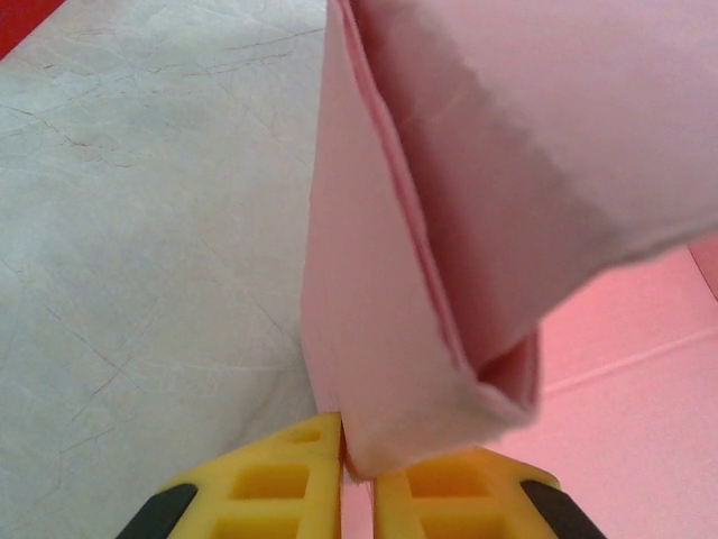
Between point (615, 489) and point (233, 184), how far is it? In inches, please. 6.1 inches
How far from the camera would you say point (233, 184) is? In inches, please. 5.6 inches
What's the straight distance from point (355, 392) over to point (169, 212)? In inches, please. 3.6 inches
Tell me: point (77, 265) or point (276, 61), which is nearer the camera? Point (77, 265)
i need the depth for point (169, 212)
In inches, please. 5.4 inches
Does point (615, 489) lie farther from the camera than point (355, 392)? Yes
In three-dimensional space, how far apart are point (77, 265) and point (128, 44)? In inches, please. 3.1 inches
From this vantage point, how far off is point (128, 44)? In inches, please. 5.9 inches
